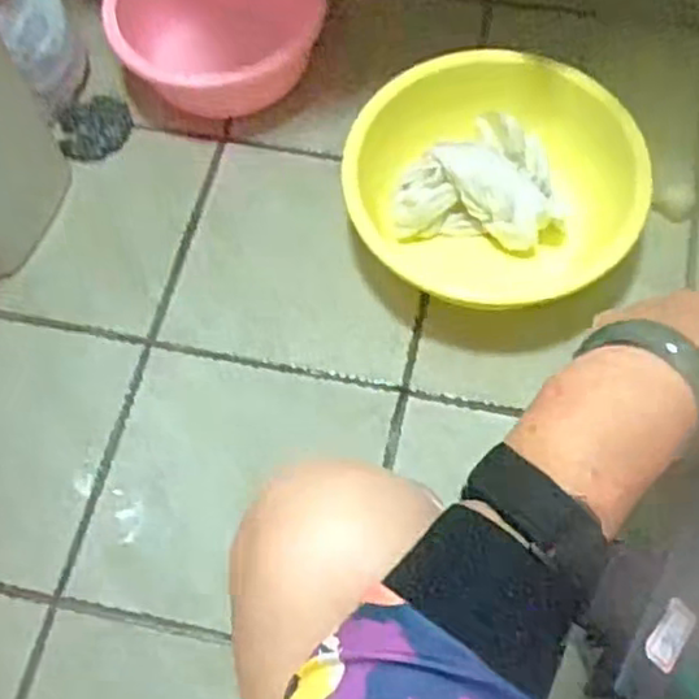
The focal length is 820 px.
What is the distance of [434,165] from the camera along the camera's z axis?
3.111 ft

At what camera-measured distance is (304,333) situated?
0.95m

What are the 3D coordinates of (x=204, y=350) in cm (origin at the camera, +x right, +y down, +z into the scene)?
(-16.5, 0.1, 94.8)

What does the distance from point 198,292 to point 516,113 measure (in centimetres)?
43.0

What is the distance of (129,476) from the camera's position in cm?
89.7

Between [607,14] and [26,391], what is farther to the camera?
[607,14]

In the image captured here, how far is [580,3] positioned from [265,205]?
49.9 centimetres

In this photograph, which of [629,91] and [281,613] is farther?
[629,91]

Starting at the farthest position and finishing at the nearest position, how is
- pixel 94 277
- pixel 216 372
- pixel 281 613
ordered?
pixel 94 277
pixel 216 372
pixel 281 613

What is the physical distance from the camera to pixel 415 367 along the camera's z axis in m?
0.94

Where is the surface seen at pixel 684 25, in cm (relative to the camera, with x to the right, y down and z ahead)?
(42.9, -41.4, 106.1)

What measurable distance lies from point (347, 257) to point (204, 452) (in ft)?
0.93

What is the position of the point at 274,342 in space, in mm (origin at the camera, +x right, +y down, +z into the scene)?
(-85, -7, 945)

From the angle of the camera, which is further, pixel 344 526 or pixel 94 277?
pixel 94 277

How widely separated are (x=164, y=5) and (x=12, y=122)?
234mm

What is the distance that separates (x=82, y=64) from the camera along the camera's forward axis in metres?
1.14

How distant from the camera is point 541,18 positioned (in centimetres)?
111.7

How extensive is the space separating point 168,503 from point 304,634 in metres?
0.59

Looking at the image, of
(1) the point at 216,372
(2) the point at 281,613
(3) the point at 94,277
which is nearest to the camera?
(2) the point at 281,613

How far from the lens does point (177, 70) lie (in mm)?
1043

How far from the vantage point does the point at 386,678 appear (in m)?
0.27

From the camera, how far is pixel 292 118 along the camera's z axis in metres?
1.12

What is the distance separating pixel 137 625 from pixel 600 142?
2.372 ft
